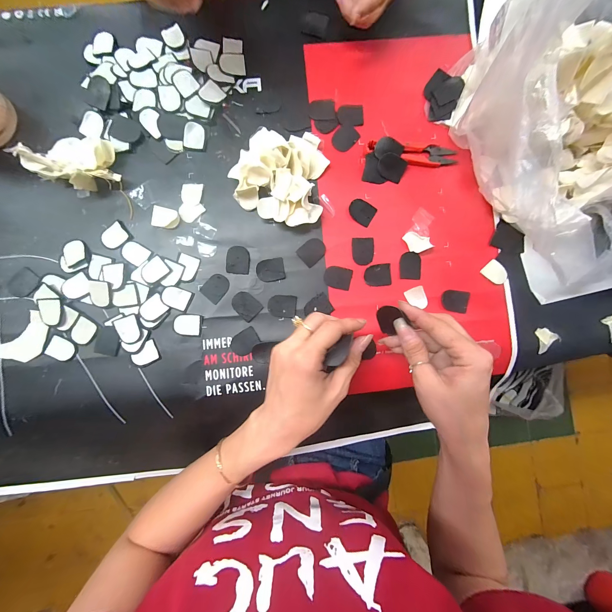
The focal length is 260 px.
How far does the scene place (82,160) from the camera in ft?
0.990

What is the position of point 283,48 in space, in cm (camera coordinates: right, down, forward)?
(-3.2, -36.0, 36.1)

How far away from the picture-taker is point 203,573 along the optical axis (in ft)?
0.662

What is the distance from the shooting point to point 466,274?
330mm

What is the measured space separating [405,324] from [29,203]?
45.5cm

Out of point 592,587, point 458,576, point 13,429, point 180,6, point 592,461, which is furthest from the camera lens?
point 592,461

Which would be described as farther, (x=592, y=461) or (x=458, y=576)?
(x=592, y=461)

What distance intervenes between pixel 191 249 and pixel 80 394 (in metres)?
0.219

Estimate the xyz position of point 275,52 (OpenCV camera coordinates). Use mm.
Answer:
(-43, -354, 361)

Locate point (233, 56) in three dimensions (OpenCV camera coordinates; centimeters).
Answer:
(-9.0, -31.1, 32.2)

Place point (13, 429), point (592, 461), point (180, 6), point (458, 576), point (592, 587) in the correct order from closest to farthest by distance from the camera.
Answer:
point (180, 6)
point (458, 576)
point (13, 429)
point (592, 587)
point (592, 461)

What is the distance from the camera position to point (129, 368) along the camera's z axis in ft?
1.023

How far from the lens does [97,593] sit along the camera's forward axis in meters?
0.218

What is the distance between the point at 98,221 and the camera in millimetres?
312

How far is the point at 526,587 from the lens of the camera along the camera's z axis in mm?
1053

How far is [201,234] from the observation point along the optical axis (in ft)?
1.047

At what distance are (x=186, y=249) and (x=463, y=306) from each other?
351 mm

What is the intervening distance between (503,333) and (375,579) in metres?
0.291

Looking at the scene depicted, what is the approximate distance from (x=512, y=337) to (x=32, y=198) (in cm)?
61.4

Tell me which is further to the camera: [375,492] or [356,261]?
[375,492]

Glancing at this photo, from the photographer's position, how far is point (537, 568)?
3.466ft

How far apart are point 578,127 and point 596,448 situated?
1598mm

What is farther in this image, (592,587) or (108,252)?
(592,587)
